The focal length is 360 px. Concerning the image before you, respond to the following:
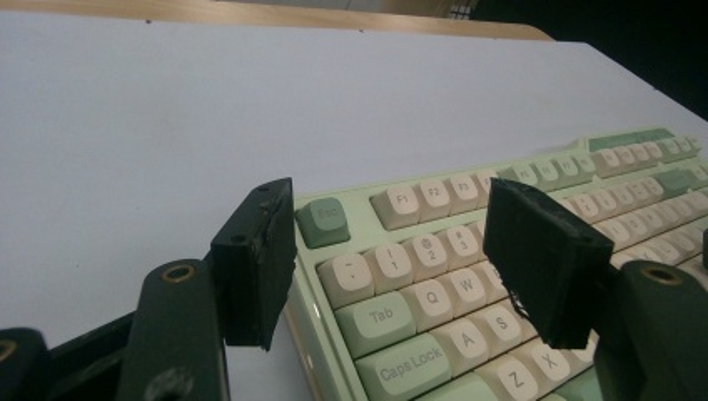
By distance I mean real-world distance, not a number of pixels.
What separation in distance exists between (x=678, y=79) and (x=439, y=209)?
0.59 m

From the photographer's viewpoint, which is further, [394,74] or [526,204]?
[394,74]

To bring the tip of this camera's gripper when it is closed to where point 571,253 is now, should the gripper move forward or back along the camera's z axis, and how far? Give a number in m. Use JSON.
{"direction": "back", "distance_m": 0.040}

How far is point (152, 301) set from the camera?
62 millimetres

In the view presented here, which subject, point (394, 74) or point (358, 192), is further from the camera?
point (394, 74)

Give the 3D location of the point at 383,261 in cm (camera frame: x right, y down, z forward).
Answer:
(1.2, 2.4, 14.4)

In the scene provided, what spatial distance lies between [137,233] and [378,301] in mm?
115

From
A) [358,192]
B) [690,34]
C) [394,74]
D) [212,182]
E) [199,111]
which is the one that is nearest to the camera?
[358,192]

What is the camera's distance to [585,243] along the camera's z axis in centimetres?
7.1

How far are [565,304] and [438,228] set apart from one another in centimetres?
9.8

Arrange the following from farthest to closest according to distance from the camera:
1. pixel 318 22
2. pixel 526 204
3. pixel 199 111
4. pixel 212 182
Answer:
pixel 318 22, pixel 199 111, pixel 212 182, pixel 526 204

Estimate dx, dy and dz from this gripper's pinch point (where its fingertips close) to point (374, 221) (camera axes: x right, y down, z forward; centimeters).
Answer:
(0.0, 0.7, 5.5)

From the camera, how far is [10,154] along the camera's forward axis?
0.18 meters

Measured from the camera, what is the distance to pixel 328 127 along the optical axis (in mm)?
254

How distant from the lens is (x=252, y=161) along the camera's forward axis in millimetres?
215

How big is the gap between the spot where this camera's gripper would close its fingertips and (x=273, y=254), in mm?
42

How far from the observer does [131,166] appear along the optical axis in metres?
0.19

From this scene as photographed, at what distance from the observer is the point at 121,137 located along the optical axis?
202 millimetres

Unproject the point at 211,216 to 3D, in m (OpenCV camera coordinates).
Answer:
(-0.072, 0.008, 0.182)

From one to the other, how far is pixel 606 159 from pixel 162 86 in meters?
0.30

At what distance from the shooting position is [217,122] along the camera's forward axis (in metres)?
0.23

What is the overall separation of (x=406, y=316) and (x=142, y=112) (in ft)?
0.64

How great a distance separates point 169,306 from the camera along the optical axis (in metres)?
0.06

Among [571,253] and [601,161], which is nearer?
[571,253]

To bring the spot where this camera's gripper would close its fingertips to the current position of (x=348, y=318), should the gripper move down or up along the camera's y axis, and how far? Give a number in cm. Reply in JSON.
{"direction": "down", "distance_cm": 4.0}

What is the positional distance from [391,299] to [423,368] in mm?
26

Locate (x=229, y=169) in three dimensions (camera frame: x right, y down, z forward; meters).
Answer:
(-0.071, -0.018, 0.206)
